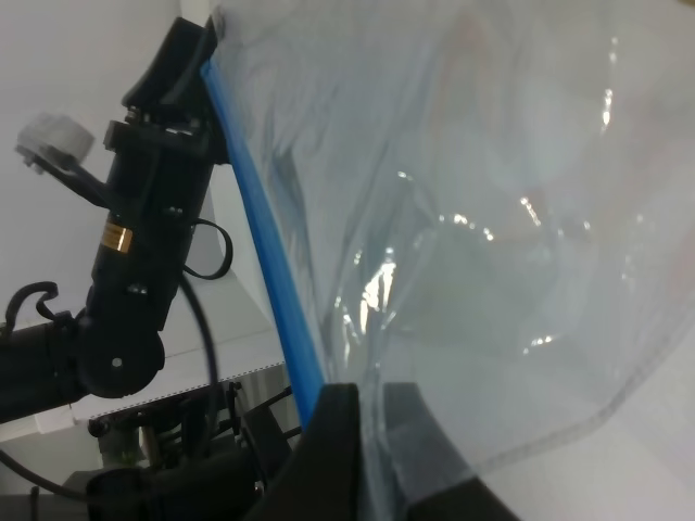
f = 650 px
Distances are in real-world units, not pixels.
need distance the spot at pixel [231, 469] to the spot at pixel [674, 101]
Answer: 53.9 cm
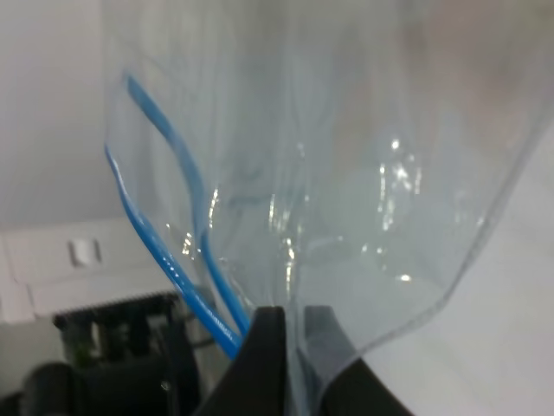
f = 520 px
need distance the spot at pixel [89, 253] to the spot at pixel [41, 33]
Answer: 90.7 cm
